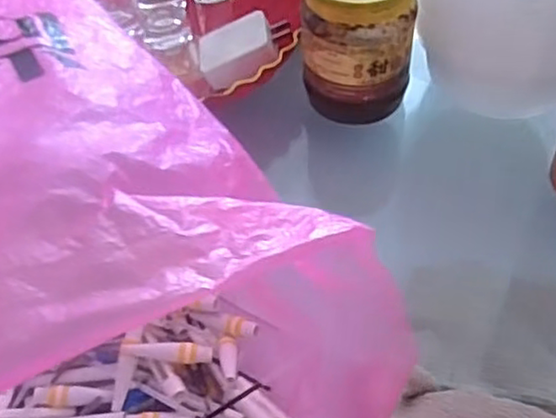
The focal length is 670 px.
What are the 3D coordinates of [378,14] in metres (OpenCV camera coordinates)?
(0.061, -0.118, 0.399)

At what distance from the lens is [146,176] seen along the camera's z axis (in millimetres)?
250

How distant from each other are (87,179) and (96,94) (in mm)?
60

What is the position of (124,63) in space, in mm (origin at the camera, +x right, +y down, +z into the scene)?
(-75, -71, 323)

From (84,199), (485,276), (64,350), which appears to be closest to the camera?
(64,350)

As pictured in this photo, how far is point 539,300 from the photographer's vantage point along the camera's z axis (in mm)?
397

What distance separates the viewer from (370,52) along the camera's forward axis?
416 mm

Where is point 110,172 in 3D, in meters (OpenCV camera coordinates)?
(-0.059, -0.013, 0.238)

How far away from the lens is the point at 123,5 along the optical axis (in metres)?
0.475

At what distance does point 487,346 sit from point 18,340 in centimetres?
26.3

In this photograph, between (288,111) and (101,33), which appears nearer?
(101,33)

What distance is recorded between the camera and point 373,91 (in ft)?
1.450

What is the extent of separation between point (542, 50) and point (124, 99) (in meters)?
0.265

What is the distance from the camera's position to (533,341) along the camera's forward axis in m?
0.378

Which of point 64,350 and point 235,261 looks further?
point 235,261

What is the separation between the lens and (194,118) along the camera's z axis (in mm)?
326

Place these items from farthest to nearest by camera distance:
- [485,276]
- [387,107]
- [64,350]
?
[387,107] → [485,276] → [64,350]

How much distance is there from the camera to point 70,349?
0.672 feet

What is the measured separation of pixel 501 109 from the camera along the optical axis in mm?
460

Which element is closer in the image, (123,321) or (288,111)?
(123,321)

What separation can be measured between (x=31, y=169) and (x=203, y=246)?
2.54 inches

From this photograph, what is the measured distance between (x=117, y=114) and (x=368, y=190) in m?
0.322

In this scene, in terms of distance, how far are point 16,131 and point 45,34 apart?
8.3 centimetres
